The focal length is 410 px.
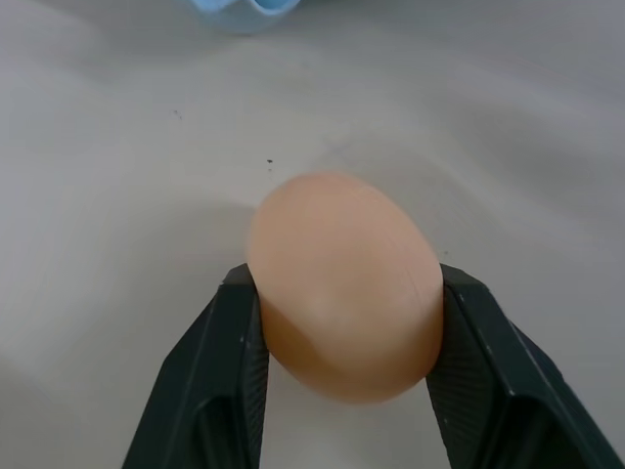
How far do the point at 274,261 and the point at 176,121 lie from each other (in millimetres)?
73

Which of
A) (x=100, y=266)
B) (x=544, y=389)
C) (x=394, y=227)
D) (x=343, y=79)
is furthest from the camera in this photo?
(x=343, y=79)

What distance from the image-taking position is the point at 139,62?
13.4 centimetres

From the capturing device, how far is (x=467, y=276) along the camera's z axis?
0.082 m

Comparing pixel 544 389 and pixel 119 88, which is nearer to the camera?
pixel 544 389

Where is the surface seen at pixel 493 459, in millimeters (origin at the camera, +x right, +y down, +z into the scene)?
(29, 37, 64)

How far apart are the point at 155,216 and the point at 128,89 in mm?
48

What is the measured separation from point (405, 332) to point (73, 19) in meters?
0.149

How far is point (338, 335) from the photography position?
0.237 feet

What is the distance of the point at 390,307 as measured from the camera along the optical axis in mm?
72

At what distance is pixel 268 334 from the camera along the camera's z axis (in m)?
0.079

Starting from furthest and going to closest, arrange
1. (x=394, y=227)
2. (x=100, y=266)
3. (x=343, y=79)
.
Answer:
(x=343, y=79) → (x=100, y=266) → (x=394, y=227)

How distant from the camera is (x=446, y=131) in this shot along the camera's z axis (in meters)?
0.136

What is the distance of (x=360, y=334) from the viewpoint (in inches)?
2.82

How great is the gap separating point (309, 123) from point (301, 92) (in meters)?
0.012

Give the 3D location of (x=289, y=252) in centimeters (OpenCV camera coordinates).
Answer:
(-0.4, 0.3, 7.8)

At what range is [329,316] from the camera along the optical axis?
73 millimetres

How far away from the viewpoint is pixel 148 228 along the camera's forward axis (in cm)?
11.1

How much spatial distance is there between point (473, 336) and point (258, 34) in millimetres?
123

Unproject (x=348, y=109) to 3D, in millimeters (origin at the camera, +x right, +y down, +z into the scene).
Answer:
(12, -42, 136)

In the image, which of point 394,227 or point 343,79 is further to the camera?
point 343,79

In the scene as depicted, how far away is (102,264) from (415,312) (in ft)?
0.266
